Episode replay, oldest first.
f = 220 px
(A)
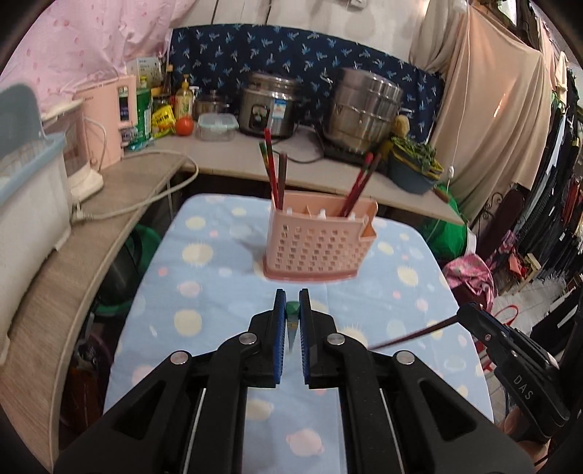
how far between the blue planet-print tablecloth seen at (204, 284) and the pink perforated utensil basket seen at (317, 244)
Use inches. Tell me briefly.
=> The distance is about 7.9 inches.
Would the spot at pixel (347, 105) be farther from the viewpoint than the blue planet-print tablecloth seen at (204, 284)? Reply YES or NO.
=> YES
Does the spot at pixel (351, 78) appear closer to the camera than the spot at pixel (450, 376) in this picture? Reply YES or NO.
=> NO
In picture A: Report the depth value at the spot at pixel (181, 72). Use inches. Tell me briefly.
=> The depth is 31.9 inches.
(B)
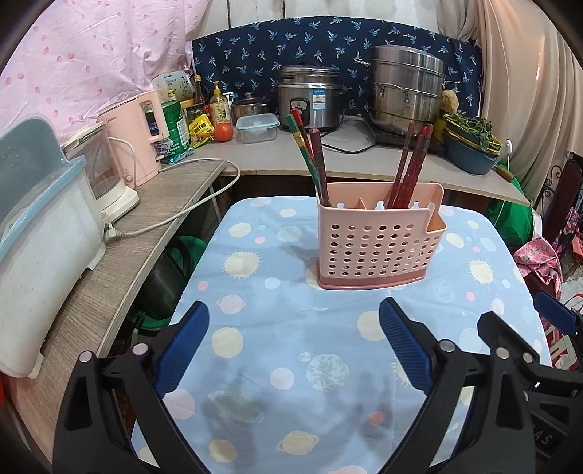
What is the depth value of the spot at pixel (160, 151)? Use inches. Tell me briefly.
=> About 24.3 inches from the camera.
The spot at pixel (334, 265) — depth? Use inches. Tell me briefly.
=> It's 11.9 inches away.
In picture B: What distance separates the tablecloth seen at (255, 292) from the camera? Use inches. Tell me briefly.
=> Depth: 13.2 inches.
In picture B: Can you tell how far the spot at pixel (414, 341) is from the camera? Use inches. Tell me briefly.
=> Somewhere near 2.9 inches.
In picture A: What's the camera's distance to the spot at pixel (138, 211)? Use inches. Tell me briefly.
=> 14.0 inches, roughly.
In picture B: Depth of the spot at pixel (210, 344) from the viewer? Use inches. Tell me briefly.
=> I'd estimate 10.6 inches.
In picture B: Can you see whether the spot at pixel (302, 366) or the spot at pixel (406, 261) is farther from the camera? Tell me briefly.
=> The farther one is the spot at pixel (406, 261).
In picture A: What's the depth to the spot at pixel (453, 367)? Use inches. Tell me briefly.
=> Approximately 11.6 inches.
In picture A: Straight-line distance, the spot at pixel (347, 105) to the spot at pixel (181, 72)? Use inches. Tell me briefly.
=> About 34.0 inches apart.
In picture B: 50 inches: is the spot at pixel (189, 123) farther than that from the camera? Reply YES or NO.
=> NO
